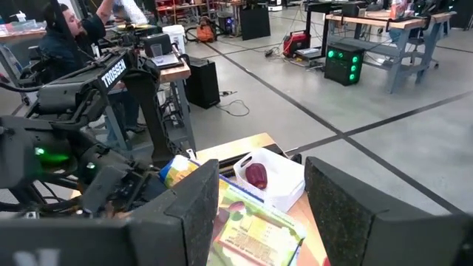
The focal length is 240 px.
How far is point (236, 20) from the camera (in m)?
6.014
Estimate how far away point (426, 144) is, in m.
2.109
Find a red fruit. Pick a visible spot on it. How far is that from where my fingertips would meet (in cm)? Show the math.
Where the fingertips would meet: pixel (259, 172), depth ≈ 10.9 cm
Red fruit: pixel (255, 172), depth ≈ 73.0 cm
Forward = object depth - fingertip depth = 73.0 - 10.9 = 62.1 cm
Right of the fingertips ≈ 4.8 cm
Down from the fingertips ≈ 10.6 cm
Total distance = √(forward² + right² + down²) = √(62.1² + 4.8² + 10.6²) = 63.2 cm
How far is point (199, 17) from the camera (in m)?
6.217
